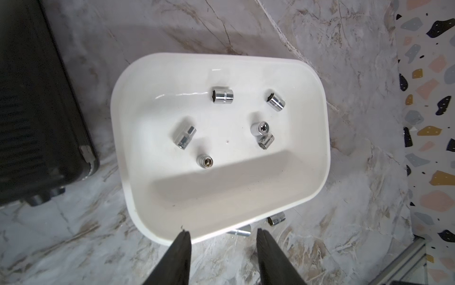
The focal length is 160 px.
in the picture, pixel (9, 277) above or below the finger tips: Below
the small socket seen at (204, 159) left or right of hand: Left
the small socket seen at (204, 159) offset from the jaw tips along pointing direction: 4.0in
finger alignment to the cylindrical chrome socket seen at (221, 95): 0.2in to the left, 2.0in up
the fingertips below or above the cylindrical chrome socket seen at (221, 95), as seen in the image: Below
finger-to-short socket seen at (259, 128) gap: 6.3in
